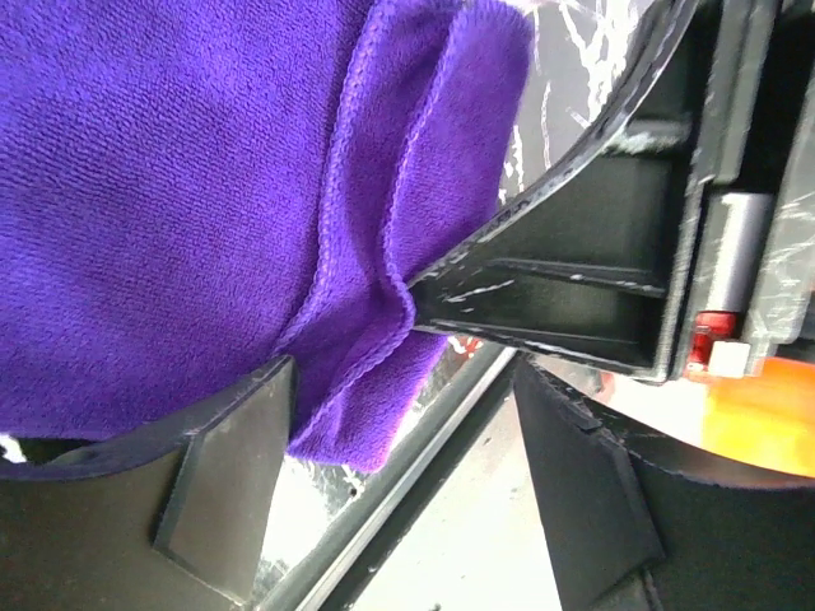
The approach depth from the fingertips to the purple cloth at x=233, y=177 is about 0.030 metres.
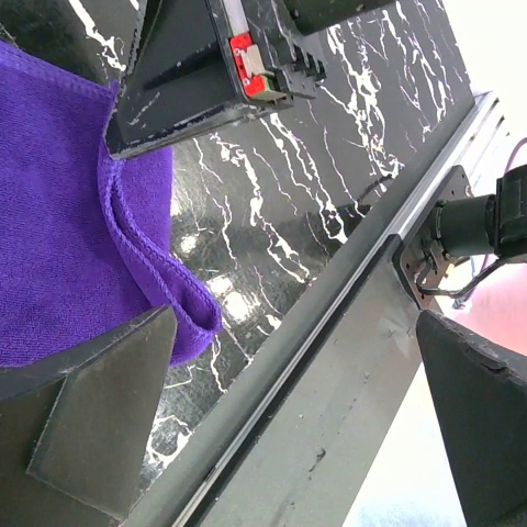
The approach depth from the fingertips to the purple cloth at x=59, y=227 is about 0.069 metres.
